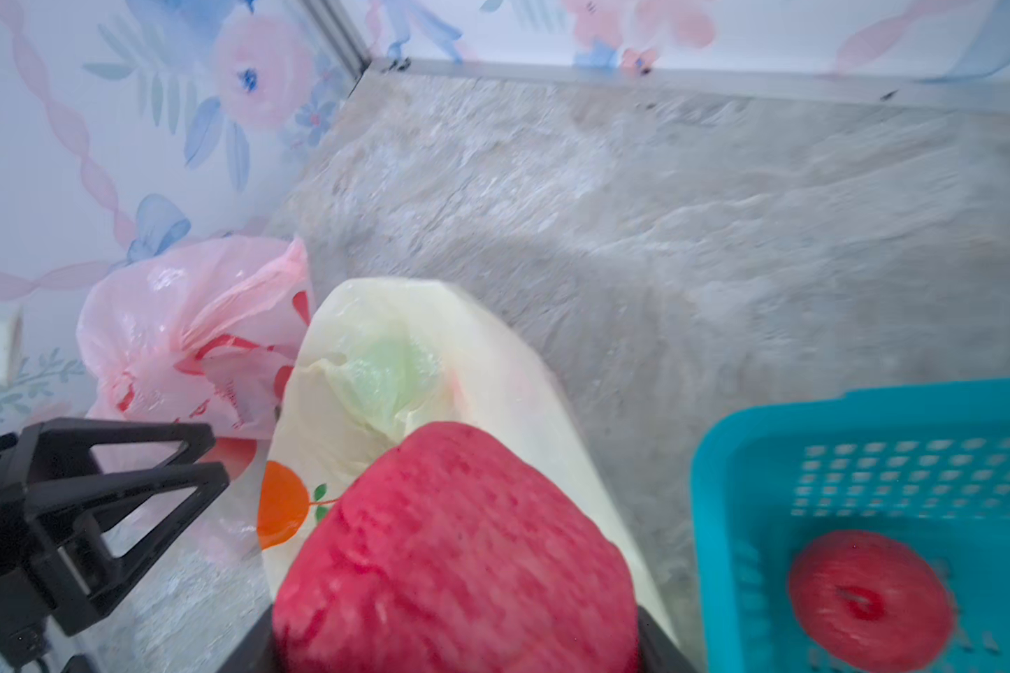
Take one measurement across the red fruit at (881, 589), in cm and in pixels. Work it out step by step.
Actual size: about 5.8 cm
Opposite edges: (830, 653), (913, 551)
Size in pixels = sqrt((913 - 830)^2 + (653 - 551)^2) = 132 px
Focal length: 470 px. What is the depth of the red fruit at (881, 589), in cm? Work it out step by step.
Distance from the camera = focal length * actual size / size in pixels = 470 * 5.8 / 132 = 20.7 cm
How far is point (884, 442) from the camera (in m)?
0.200
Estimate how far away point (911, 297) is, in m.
0.295
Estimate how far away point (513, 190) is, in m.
0.463
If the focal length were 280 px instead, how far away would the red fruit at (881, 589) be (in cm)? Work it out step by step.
Distance from the camera = focal length * actual size / size in pixels = 280 * 5.8 / 132 = 12.3 cm
